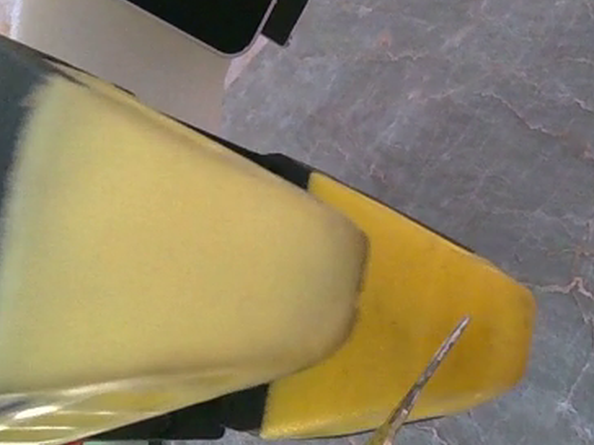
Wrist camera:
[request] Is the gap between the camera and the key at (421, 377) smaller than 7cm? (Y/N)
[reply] N
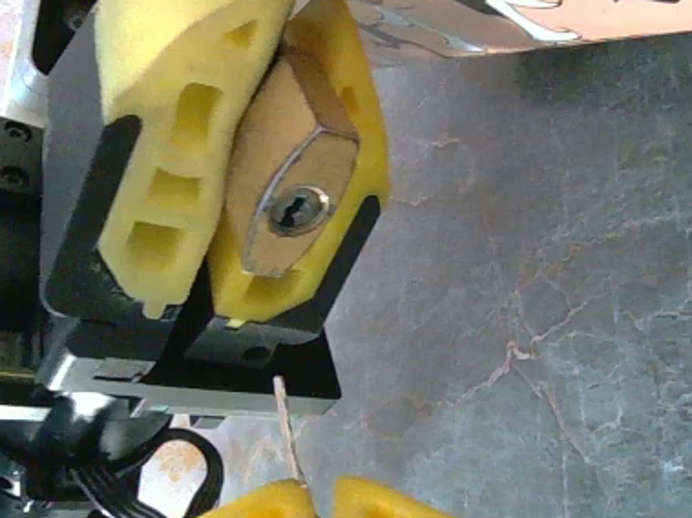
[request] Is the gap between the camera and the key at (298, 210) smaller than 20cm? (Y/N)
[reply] Y
